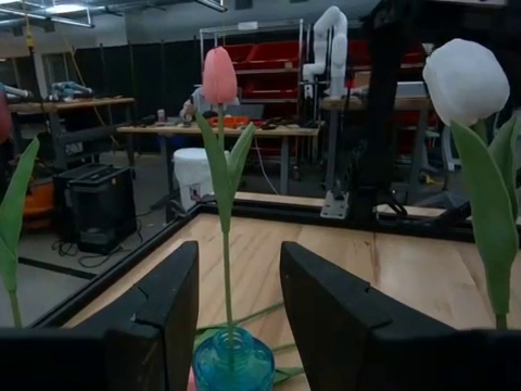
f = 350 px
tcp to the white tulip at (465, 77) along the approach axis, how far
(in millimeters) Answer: Looks like 86 mm.
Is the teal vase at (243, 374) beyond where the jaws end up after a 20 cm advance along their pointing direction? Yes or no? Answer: No
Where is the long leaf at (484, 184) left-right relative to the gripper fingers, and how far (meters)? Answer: Estimate: 0.125 m to the right.
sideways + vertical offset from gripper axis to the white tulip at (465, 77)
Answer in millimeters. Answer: It's 114 mm to the right and 53 mm up.
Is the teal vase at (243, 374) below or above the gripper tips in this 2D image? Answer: In the 2D image, the teal vase at (243, 374) is below the gripper tips.
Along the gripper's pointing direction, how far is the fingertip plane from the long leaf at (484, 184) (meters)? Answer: About 0.069 m.
